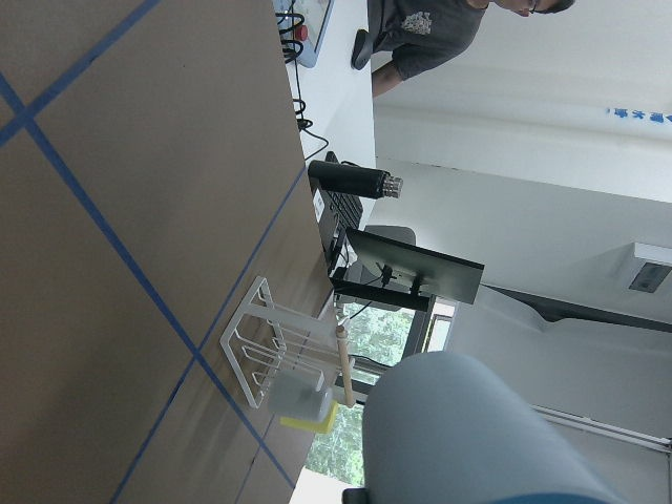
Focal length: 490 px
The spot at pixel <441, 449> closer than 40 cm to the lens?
Yes.
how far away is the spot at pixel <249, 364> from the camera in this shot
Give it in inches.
32.8
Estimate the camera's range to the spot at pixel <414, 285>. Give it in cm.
131.8
